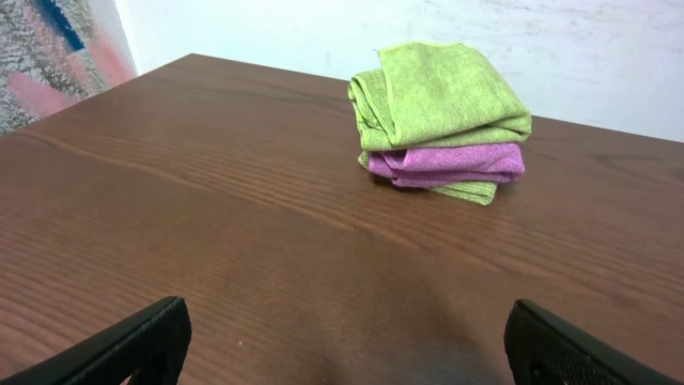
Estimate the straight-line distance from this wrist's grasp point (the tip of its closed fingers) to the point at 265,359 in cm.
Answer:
16.8

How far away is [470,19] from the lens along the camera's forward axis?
53.4 cm

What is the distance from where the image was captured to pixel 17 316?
0.250 metres

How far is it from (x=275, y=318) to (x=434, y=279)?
5.25 inches

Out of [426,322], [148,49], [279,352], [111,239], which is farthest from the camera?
[148,49]

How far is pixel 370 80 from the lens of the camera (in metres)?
0.339

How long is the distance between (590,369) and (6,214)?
45.4cm

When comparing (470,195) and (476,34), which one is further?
(476,34)

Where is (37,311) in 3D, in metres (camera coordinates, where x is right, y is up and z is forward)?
(-0.226, -0.087, 0.253)

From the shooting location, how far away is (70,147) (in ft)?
1.386

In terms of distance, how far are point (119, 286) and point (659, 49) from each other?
0.706 meters

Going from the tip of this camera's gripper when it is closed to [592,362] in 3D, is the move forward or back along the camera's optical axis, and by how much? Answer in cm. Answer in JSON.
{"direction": "back", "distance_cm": 3.2}

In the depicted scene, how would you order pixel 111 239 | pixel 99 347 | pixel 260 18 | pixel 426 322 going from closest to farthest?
pixel 99 347 → pixel 426 322 → pixel 111 239 → pixel 260 18

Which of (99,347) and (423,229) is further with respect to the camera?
(423,229)

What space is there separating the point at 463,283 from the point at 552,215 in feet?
0.489

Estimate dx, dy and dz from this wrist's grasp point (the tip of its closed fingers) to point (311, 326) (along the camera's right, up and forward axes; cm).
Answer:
(-2.3, -6.4, 15.9)

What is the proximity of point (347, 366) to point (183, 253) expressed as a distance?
0.558 feet

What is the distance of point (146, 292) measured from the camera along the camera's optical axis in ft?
0.884

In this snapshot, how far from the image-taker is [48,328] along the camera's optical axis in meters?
0.243

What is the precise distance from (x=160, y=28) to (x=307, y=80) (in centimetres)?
38.0

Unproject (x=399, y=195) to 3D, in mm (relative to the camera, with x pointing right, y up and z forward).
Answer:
(59, -2, 378)

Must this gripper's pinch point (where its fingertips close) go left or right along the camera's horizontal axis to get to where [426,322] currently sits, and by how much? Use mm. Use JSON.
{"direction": "right", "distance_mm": 63}

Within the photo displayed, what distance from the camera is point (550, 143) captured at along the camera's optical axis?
48.5cm

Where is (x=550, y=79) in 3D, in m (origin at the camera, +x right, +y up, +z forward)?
(0.326, 0.179, 0.544)

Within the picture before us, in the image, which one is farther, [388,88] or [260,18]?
[260,18]

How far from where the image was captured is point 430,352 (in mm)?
243

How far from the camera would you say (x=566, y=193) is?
1.300 ft
